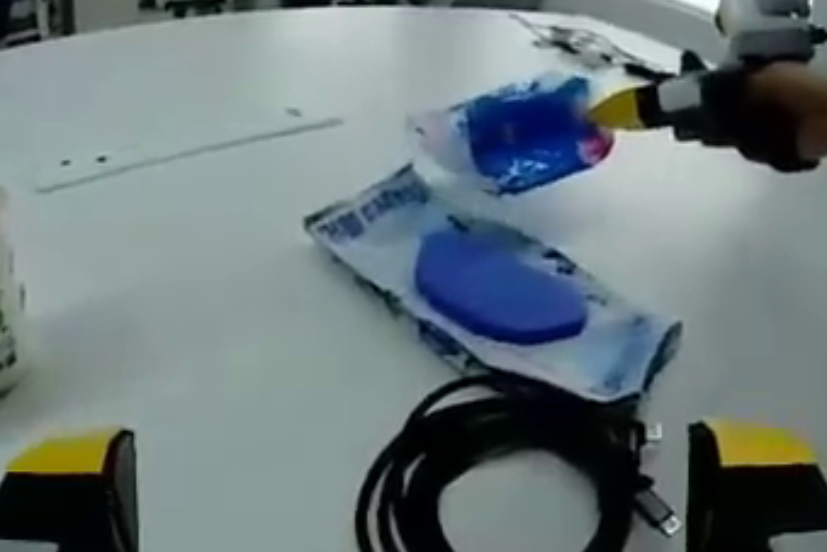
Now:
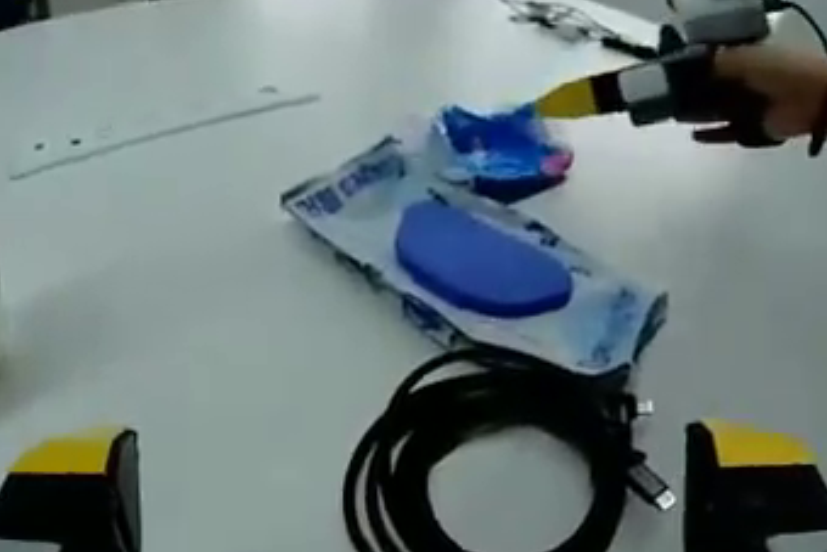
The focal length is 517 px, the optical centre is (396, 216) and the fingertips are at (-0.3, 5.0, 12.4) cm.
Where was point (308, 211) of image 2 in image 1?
[330, 236]
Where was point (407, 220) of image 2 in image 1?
[427, 246]
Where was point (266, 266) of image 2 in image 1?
[286, 289]
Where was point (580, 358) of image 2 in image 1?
[591, 385]
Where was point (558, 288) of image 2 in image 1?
[573, 316]
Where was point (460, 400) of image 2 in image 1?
[474, 423]
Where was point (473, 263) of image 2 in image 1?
[489, 290]
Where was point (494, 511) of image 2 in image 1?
[504, 532]
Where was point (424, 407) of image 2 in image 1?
[438, 430]
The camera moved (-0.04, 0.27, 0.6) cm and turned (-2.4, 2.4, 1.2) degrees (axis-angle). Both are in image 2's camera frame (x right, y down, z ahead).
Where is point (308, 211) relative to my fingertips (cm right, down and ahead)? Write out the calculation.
Match in image 1: (330, 236)
Lens distortion: small
Corrected for the turn = (330, 236) rotated by (2.4, -2.4, -1.2) degrees = (308, 216)
Disparity in y = 216 - 211 = 5 px, too small to triangulate
Depth ≈ 29.9 cm
Right of the camera = (x - centre x) × depth / focal length = (308 - 396) × 29.9 / 517 = -5.1 cm
Down from the camera = (y - centre y) × depth / focal length = (211 - 216) × 29.9 / 517 = -0.3 cm
From the fingertips = (right, down, depth) - fingertips = (-5.1, -0.3, 29.9) - (-0.3, 5.0, 12.4) = (-4.8, -5.3, 17.5) cm
If I closed now, would that point be between the fingertips? no
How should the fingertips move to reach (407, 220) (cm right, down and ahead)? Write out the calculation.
Match in image 1: (427, 246)
Lens distortion: small
Corrected for the turn = (427, 246) rotated by (2.4, -2.4, -1.2) degrees = (406, 224)
Disparity in y = 224 - 220 = 4 px, too small to triangulate
Depth ≈ 30.8 cm
Right of the camera = (x - centre x) × depth / focal length = (407 - 396) × 30.8 / 517 = 0.7 cm
Down from the camera = (y - centre y) × depth / focal length = (220 - 216) × 30.8 / 517 = 0.2 cm
From the fingertips = (right, down, depth) - fingertips = (0.7, 0.2, 30.8) - (-0.3, 5.0, 12.4) = (1.0, -4.8, 18.4) cm
If I closed now, would that point be between the fingertips? no
